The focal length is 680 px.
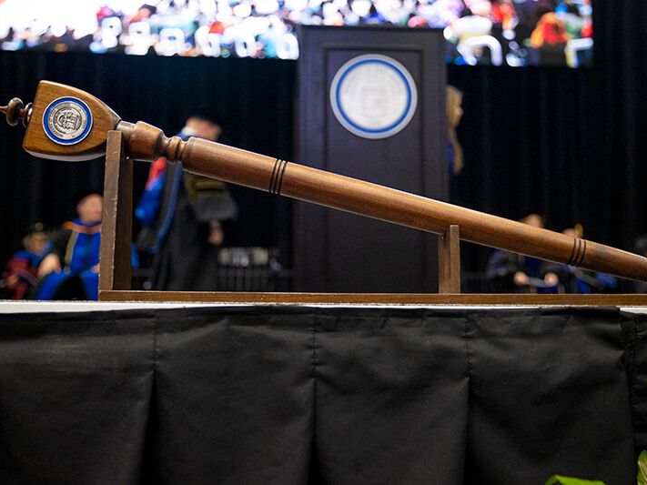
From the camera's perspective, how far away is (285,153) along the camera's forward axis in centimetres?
709

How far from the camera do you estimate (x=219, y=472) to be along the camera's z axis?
81 cm

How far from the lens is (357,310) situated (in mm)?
872

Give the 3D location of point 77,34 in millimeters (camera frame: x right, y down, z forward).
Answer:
(-2038, -1729, 5684)

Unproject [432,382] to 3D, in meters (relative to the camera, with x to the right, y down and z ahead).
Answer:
(0.14, 0.18, 0.86)

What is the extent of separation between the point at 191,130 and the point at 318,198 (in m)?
2.90

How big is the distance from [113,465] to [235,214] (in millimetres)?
3109

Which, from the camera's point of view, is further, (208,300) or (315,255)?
(315,255)

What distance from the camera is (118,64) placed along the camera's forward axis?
6.92m

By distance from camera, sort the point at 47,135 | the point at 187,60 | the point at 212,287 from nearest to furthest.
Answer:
the point at 47,135
the point at 212,287
the point at 187,60

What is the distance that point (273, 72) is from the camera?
717cm

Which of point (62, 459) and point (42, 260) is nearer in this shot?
point (62, 459)

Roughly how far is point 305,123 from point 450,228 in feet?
9.80

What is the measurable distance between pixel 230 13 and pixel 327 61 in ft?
7.63

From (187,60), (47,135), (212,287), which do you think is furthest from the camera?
(187,60)

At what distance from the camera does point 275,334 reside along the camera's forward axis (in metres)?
0.85

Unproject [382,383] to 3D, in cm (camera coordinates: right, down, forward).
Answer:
(7, 18, 85)

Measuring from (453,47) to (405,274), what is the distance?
3.06 m

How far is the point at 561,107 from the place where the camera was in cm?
748

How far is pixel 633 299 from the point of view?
40.7 inches

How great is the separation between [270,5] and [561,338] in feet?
17.9

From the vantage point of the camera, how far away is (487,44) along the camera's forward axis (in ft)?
19.7
